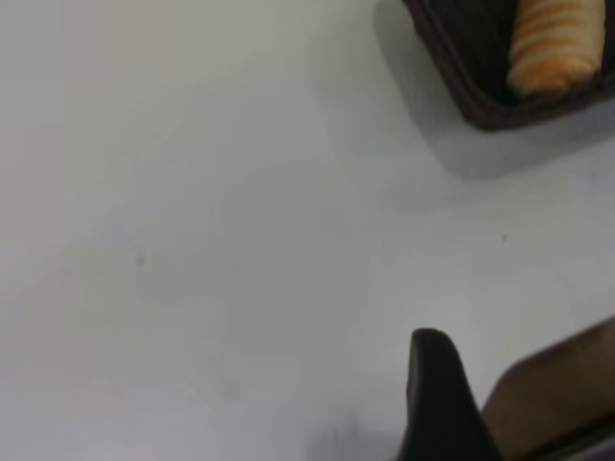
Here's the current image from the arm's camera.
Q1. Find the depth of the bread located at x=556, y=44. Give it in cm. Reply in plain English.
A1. From where the picture was taken, the bread located at x=556, y=44 is about 41.5 centimeters away.

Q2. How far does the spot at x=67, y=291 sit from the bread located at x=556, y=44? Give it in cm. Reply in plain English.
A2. The Euclidean distance from the bread located at x=556, y=44 to the spot at x=67, y=291 measures 42.8 centimeters.

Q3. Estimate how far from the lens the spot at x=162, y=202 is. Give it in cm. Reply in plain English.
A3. In camera coordinates, the spot at x=162, y=202 has a depth of 51.4 centimeters.

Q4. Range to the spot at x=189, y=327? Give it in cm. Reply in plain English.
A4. The depth of the spot at x=189, y=327 is 48.2 centimeters.

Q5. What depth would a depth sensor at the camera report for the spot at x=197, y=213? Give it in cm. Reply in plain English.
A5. The estimated depth of the spot at x=197, y=213 from the camera is 50.7 centimeters.

